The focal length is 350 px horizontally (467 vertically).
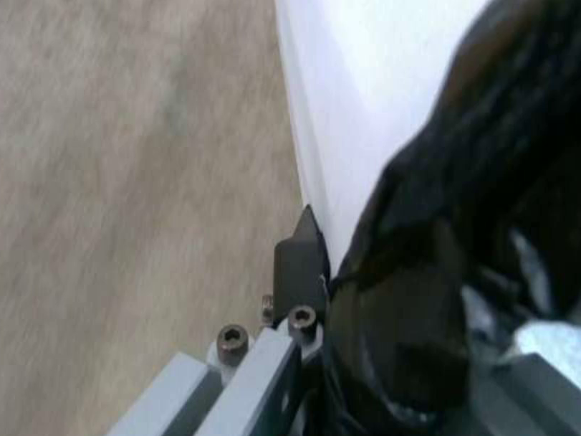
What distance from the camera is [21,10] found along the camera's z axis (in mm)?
366

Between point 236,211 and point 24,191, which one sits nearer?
point 24,191

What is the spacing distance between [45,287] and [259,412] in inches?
14.13

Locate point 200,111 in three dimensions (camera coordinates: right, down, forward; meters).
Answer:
(-0.111, -0.098, 0.435)

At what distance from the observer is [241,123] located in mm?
456

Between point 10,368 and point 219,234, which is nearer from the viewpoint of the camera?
point 10,368

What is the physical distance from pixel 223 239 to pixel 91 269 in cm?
14.2

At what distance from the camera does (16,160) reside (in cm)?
34.6

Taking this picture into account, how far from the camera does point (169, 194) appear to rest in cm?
40.4

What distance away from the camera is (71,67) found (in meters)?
0.38

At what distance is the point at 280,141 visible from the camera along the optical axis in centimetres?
47.5

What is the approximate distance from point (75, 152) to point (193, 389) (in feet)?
1.21

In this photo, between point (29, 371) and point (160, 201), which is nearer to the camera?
point (29, 371)

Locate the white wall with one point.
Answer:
(347,82)

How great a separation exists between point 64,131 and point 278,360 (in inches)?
15.06

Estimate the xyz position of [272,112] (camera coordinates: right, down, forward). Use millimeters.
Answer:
(-24, -106, 477)

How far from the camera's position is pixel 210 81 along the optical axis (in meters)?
0.45

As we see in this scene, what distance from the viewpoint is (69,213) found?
359 millimetres
